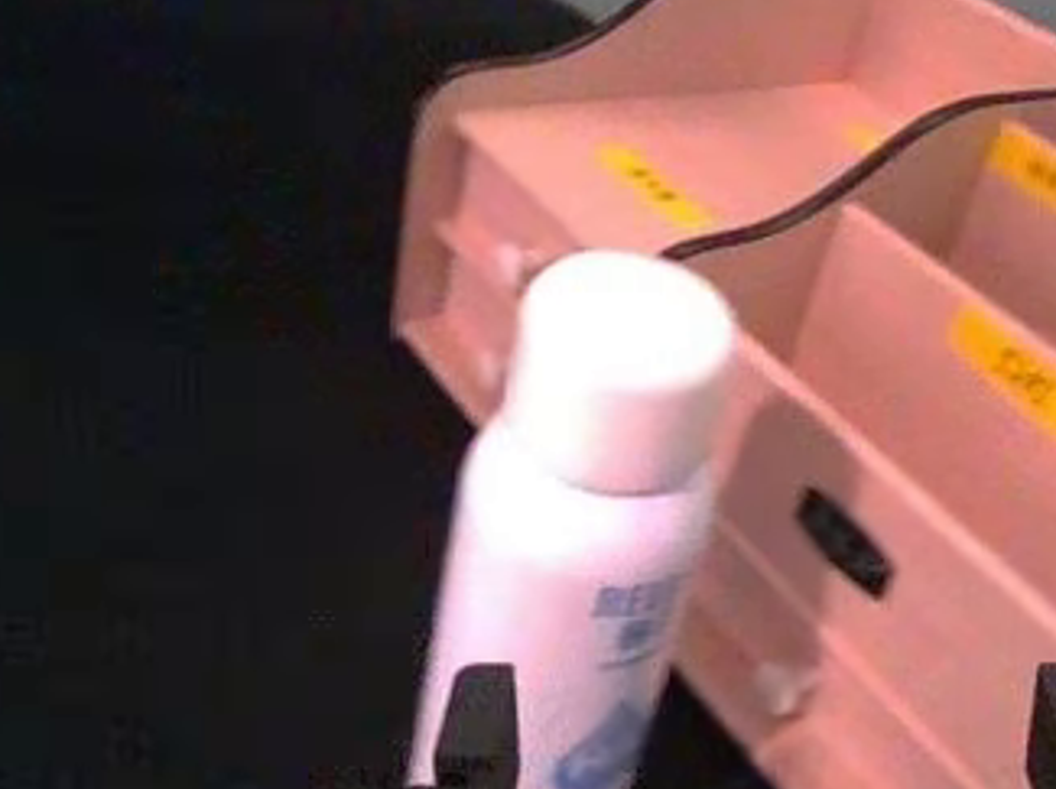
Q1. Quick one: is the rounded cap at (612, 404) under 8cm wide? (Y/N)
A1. Y

